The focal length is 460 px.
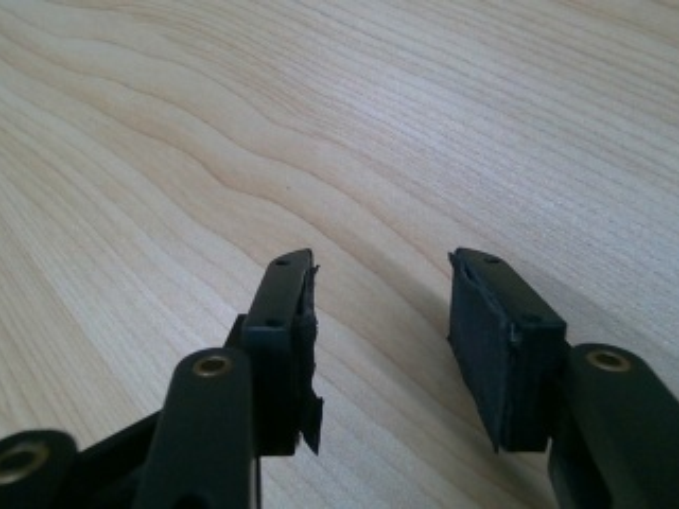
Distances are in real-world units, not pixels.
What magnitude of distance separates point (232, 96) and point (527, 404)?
0.143m

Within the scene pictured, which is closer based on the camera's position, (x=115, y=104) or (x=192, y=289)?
(x=192, y=289)

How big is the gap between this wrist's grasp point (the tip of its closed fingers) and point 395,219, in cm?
3.2

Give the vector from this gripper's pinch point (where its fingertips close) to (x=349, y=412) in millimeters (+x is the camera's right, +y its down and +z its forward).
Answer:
(-8, 34, 13)

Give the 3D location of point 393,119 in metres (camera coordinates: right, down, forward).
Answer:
(0.017, -0.043, 0.147)

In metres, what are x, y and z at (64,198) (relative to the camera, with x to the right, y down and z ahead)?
(-0.106, -0.022, 0.178)

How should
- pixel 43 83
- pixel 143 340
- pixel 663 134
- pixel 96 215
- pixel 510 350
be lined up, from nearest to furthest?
1. pixel 510 350
2. pixel 663 134
3. pixel 143 340
4. pixel 96 215
5. pixel 43 83

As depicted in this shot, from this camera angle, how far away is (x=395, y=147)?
144mm

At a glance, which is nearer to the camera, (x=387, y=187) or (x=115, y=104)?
(x=387, y=187)

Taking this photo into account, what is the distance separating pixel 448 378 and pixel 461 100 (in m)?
0.084

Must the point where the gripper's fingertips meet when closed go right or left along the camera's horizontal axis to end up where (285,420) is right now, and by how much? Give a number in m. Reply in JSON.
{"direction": "left", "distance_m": 0.019}

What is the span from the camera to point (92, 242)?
167 millimetres

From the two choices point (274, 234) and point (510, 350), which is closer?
point (510, 350)

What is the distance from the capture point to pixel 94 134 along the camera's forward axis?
0.602ft

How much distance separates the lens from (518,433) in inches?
2.94

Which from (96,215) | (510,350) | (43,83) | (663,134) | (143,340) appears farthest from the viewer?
(43,83)

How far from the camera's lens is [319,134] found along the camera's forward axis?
0.153m

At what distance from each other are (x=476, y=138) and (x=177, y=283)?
0.345 ft

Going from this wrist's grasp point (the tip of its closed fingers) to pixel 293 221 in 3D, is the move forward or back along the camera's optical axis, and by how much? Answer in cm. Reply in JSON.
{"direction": "forward", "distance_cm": 3.4}

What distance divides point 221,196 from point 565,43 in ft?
0.389

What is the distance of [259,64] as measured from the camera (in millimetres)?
169

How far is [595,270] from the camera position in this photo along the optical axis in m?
0.118

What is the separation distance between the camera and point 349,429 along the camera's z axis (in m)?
0.123

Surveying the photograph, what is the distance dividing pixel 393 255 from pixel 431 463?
0.185 ft

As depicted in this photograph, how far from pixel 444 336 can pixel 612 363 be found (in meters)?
0.056

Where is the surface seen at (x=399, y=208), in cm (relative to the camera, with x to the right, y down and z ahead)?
(1.8, -1.4, 13.8)

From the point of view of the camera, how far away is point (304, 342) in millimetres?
76
